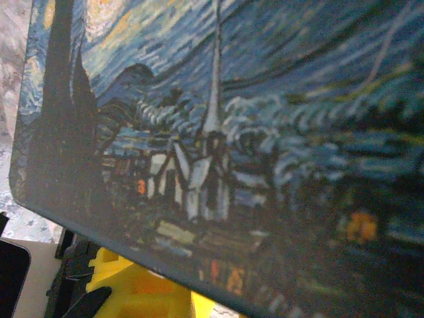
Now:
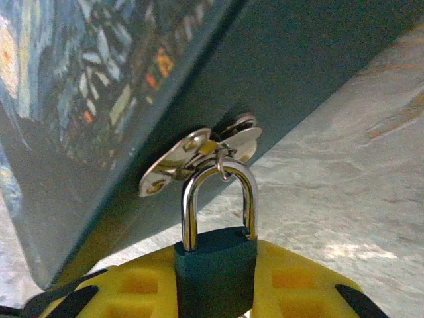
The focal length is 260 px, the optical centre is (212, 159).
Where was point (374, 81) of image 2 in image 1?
out of view
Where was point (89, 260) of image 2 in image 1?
moved
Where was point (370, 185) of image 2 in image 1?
out of view
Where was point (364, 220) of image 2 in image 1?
out of view
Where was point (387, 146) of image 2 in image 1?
out of view
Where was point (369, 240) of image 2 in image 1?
out of view
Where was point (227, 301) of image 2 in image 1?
out of view
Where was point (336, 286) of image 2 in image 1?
on the gripper
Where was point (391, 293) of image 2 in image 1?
out of view
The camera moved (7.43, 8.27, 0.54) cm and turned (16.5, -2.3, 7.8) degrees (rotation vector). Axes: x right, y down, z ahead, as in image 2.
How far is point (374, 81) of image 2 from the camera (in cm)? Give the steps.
Match in image 1: out of view, so can't triangulate
Estimated depth ≈ 9.0 cm
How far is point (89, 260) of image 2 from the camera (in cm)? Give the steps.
Match in image 1: it moved, so can't triangulate
Estimated depth ≈ 10.7 cm
